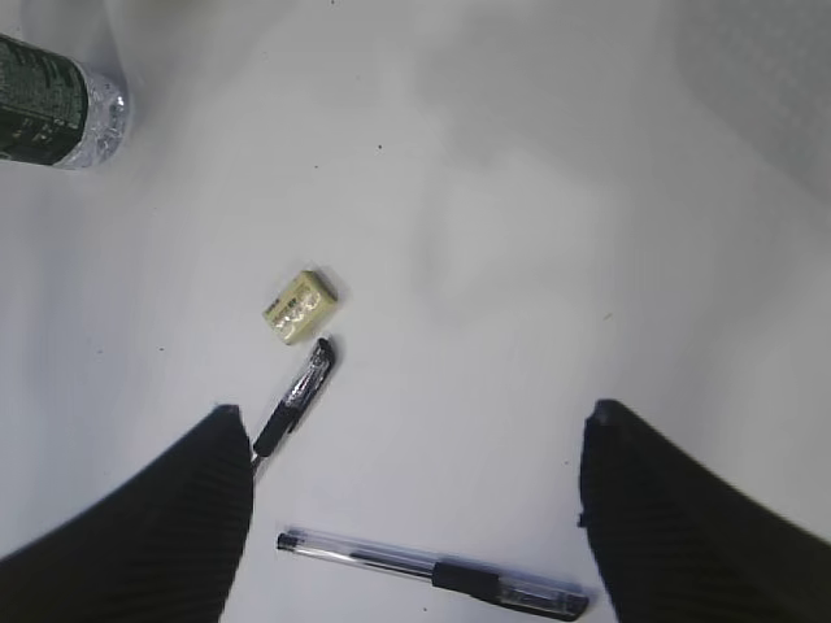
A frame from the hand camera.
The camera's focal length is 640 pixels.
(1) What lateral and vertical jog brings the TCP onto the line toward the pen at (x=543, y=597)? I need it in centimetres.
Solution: right: 5.8 and down: 16.4
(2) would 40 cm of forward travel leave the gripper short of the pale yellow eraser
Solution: No.
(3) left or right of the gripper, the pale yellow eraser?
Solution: left
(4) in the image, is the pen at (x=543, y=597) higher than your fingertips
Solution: No.
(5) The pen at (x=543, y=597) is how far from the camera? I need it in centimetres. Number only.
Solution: 27.7
